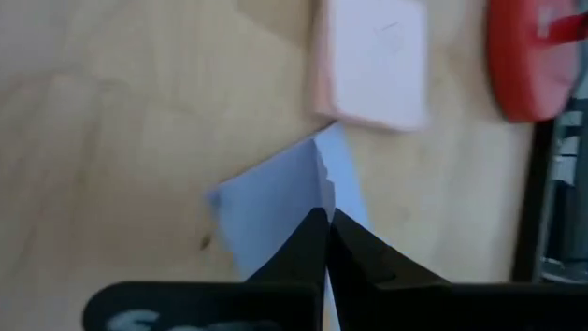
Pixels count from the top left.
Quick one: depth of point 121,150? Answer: 9.7 centimetres
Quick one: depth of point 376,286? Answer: 5.7 centimetres
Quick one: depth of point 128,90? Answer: 9.8 centimetres
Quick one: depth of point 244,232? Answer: 12.3 centimetres
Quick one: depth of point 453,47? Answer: 21.8 centimetres
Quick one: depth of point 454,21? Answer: 21.8 centimetres
